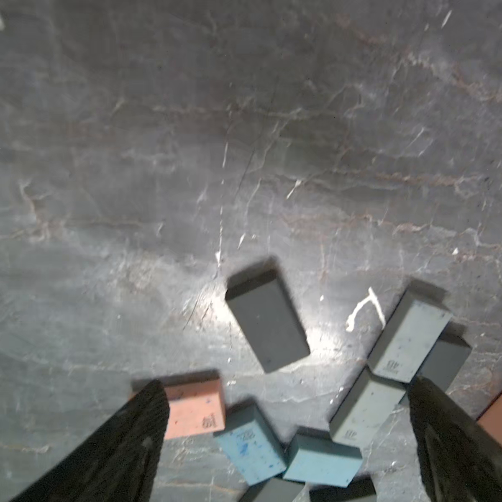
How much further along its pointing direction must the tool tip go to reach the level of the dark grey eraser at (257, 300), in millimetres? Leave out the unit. 36
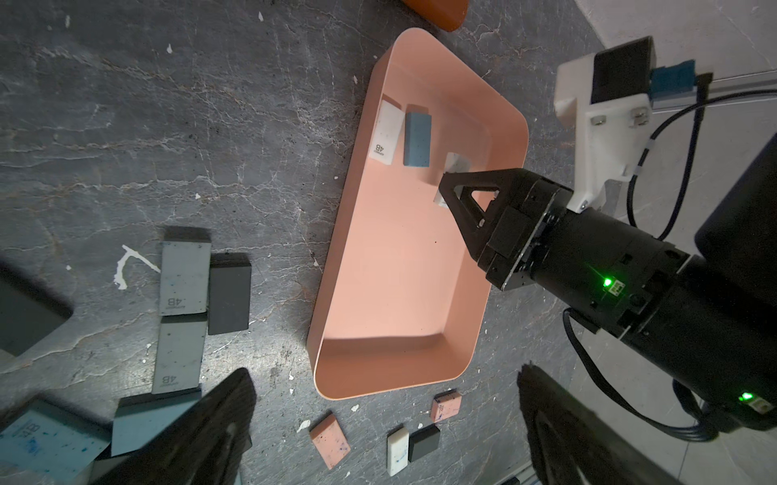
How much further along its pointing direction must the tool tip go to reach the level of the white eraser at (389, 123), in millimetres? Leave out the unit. 179
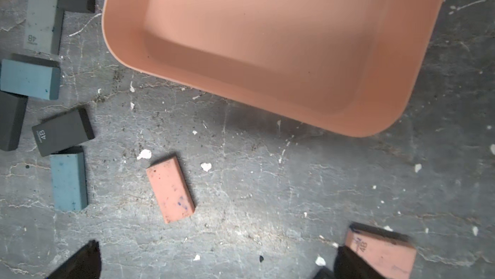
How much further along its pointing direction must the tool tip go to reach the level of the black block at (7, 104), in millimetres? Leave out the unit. 115
